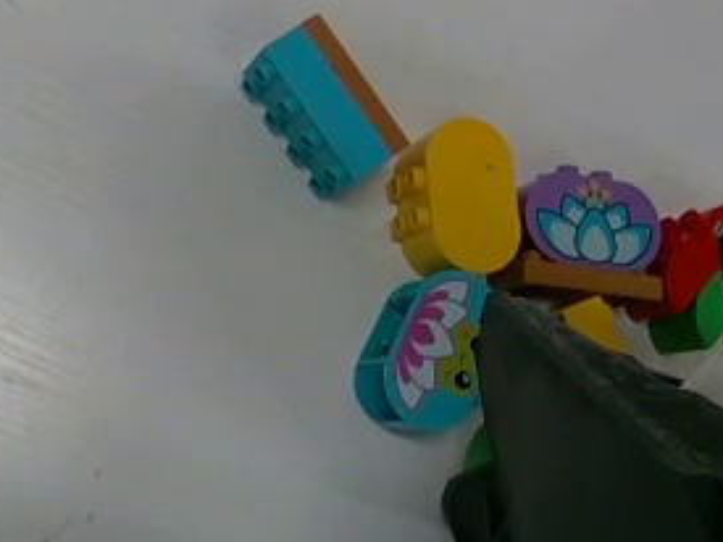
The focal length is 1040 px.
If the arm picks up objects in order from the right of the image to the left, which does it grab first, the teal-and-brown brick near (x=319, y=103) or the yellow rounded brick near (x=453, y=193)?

the yellow rounded brick

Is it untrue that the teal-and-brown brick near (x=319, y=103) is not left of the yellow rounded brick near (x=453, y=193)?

yes

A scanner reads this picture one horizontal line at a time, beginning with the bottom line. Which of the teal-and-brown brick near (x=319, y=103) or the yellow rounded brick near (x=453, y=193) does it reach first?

the yellow rounded brick

